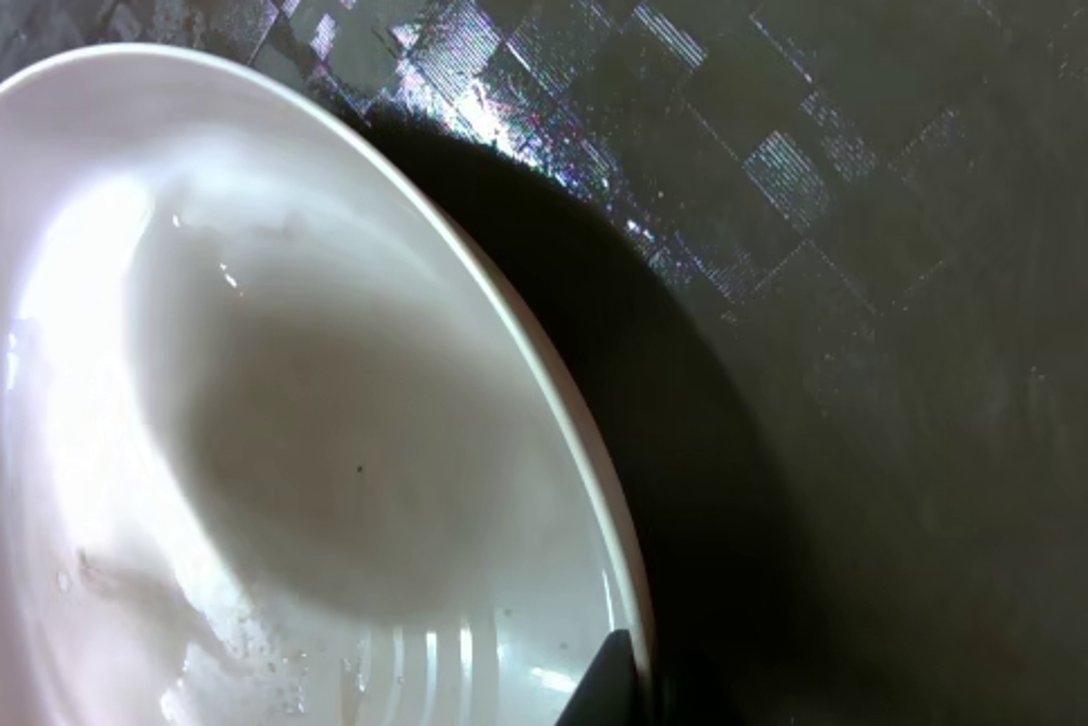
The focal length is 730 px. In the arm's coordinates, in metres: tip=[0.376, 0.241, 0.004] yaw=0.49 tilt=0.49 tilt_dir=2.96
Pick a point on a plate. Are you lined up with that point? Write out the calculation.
Plate: at (291, 569)
Going straight down, the gripper lands at: (676, 633)
Gap right in the image ≈ -0.077 m
Gap up in the image ≈ -0.003 m
Image right, in the arm's axes = (cos(yaw), sin(yaw)) = (cos(0.49), sin(0.49)) = (0.882, 0.471)
Image up, in the arm's axes = (-sin(yaw), cos(yaw)) = (-0.471, 0.882)
Move = gap right × image right + gap up × image up = -0.077 × (0.882, 0.471) + (-0.003) × (-0.471, 0.882) = (-0.067, -0.039) m
Goal = tip + move = (0.376, 0.241) + (-0.067, -0.039) = (0.309, 0.202) m
Distance to move = √((-0.067)² + (-0.039)²) = 0.078 m
Lined up (within 0.02 m)? 0.078 ≥ 0.02, so no
